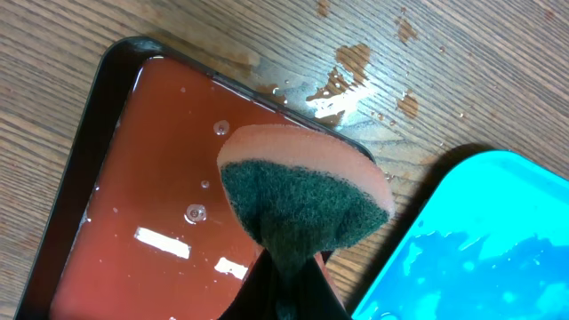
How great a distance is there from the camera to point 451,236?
0.259 meters

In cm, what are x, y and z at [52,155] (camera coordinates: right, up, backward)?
(-17.6, 0.4, -21.6)

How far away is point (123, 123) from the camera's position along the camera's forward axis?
20.8 centimetres

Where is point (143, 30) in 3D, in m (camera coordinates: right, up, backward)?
(-0.098, 0.090, -0.198)

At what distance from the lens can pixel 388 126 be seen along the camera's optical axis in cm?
23.0

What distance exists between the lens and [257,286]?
0.067 m

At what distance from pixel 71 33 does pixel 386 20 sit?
220 millimetres

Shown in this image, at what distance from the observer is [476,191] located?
248 mm

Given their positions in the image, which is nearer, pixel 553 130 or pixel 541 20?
pixel 541 20

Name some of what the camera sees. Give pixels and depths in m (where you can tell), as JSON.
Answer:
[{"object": "water-filmed red tray", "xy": [133, 152]}, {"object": "sponge", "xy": [306, 200], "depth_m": 0.075}]

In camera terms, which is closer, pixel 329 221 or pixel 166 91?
pixel 329 221

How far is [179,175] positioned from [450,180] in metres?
0.219

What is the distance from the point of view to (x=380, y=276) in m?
0.251

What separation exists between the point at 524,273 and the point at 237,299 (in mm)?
331

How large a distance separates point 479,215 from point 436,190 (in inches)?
2.46

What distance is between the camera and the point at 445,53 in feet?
0.716

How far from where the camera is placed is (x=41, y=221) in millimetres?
230

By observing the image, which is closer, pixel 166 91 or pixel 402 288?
pixel 166 91
